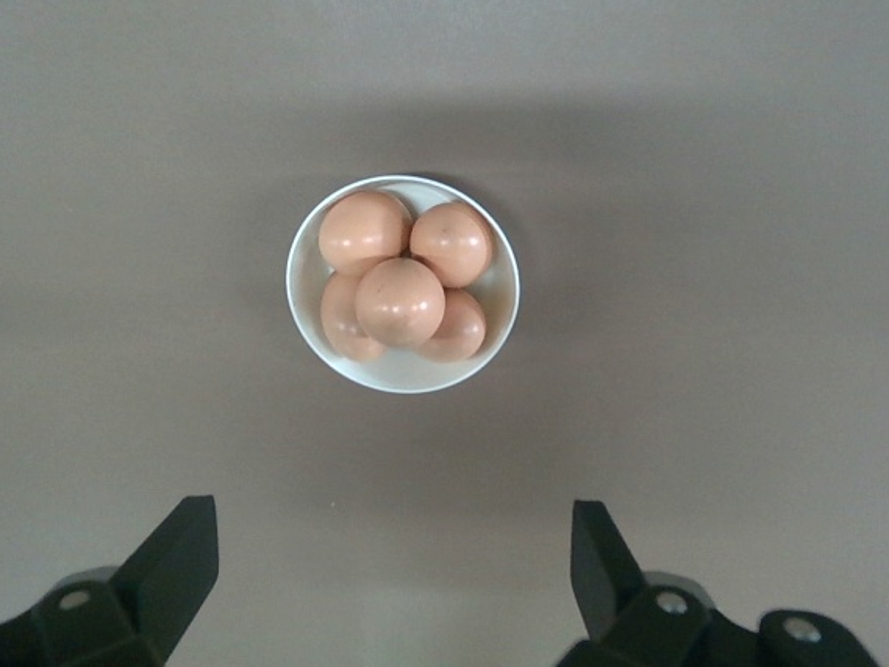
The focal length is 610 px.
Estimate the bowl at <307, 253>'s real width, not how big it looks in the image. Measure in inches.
About 4.8 inches
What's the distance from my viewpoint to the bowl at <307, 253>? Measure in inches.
About 12.5 inches
